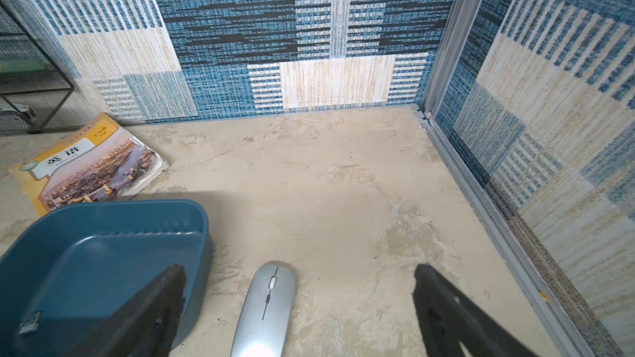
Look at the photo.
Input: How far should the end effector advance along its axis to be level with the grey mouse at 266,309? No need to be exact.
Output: About 11 centimetres.
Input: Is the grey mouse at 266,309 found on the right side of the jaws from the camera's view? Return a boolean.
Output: False
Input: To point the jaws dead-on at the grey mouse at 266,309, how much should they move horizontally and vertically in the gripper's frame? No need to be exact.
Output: Left: 4 centimetres / down: 20 centimetres.
